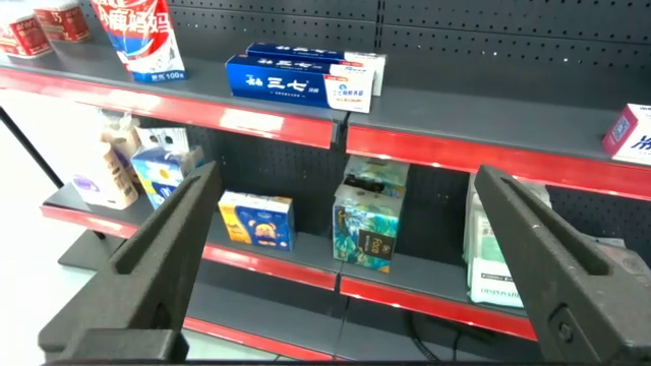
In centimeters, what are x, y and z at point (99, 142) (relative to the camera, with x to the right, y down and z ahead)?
(-55.7, -11.1, 80.8)

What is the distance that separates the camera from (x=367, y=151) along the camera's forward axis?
0.49 m

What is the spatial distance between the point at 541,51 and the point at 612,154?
0.28 metres

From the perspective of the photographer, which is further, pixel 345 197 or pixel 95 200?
pixel 95 200

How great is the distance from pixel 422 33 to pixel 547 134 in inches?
12.57

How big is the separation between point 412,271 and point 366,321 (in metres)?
0.37

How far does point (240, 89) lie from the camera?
0.53m

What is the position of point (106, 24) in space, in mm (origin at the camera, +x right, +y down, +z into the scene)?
(-362, -268, 541)

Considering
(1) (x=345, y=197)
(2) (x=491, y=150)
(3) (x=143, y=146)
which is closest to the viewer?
(2) (x=491, y=150)

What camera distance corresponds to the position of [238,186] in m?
0.96

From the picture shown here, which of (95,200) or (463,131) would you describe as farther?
(95,200)

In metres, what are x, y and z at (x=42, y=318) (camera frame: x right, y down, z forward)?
(-1.056, 0.481, 1.225)

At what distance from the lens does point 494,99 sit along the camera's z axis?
0.55 metres

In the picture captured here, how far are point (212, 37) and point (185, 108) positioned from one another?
0.925 ft

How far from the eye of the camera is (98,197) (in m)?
0.88

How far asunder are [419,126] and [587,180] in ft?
0.74

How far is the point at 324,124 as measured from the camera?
49.4 cm

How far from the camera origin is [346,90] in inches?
19.41

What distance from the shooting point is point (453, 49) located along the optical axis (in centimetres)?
65.5

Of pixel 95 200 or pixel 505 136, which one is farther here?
pixel 95 200

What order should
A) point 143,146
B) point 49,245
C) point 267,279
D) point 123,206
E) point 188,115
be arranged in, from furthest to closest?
point 49,245, point 267,279, point 123,206, point 143,146, point 188,115

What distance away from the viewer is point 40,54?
66.0 centimetres

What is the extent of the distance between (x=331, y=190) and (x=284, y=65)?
20.02 inches
